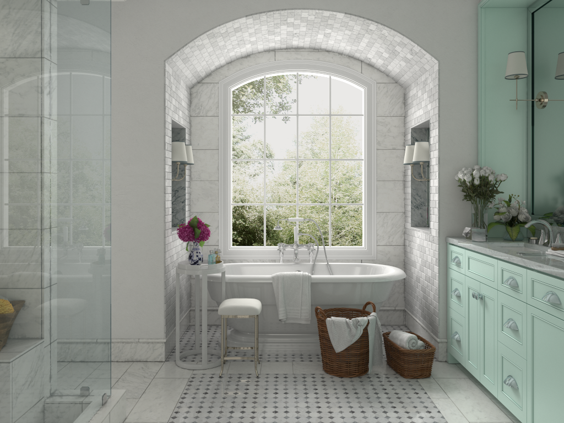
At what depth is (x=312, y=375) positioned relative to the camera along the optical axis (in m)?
4.13

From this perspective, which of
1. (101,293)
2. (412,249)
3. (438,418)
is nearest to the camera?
(101,293)

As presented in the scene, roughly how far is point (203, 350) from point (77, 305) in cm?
177

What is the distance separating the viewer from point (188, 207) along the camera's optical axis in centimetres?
556

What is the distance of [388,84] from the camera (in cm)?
567

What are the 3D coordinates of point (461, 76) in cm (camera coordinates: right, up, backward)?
(164, 104, -446)

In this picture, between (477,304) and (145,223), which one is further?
(145,223)

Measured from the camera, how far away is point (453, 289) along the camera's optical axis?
4.29 meters

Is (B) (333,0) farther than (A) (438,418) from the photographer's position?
Yes

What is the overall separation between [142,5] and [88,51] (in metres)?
1.81

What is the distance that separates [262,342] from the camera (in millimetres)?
4737

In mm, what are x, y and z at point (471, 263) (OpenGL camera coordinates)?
(1509, -577, -3880)

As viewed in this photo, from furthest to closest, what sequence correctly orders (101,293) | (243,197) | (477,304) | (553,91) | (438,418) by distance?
(243,197) > (553,91) > (477,304) > (438,418) > (101,293)

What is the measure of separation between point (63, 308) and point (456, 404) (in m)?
2.78

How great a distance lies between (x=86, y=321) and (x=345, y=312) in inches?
102

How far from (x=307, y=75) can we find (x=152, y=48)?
6.67 meters

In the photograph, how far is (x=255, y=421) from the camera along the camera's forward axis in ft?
10.9

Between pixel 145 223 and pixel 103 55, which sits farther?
pixel 145 223

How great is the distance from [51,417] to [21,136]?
139cm

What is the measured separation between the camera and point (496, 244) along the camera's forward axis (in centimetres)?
400

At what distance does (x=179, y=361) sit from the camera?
4347 mm

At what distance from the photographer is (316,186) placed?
424 inches

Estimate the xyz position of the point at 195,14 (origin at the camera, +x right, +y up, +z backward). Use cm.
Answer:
(-79, 161, -446)
